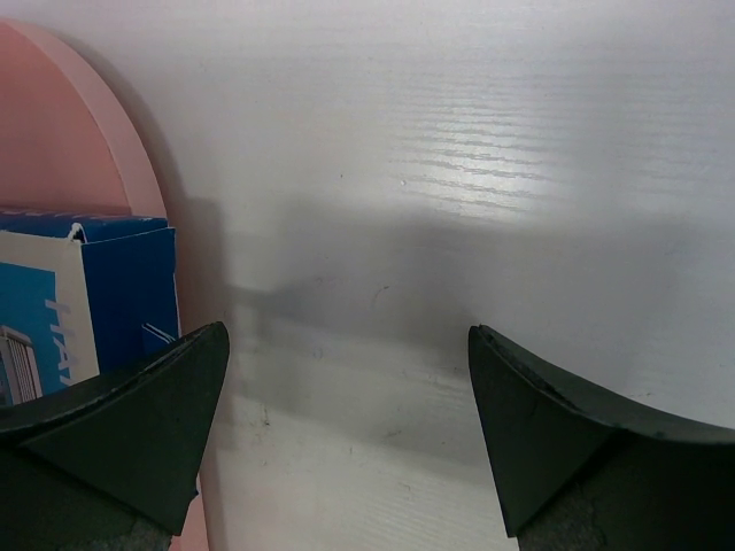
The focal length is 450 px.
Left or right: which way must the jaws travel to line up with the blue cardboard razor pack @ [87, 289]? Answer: My answer: left.
